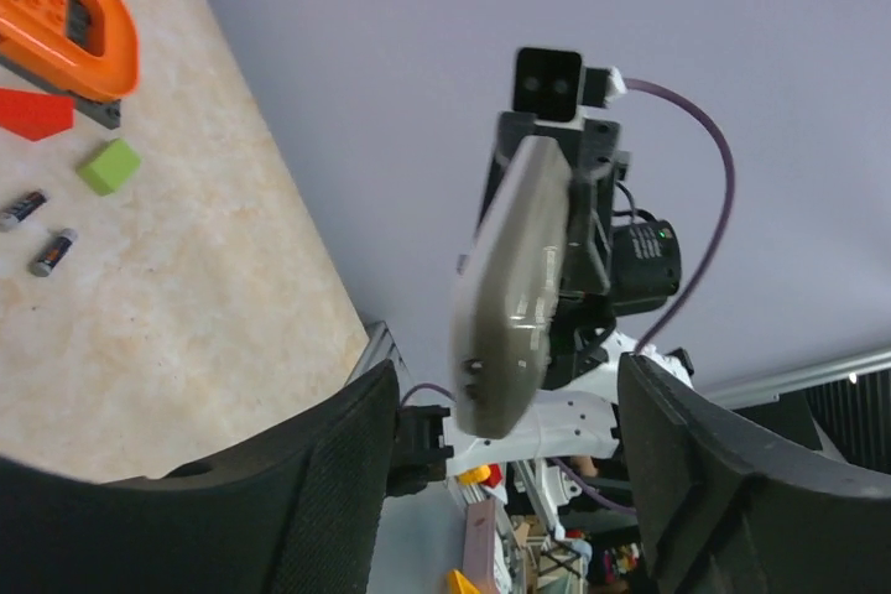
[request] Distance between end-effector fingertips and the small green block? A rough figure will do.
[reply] About 44 centimeters.
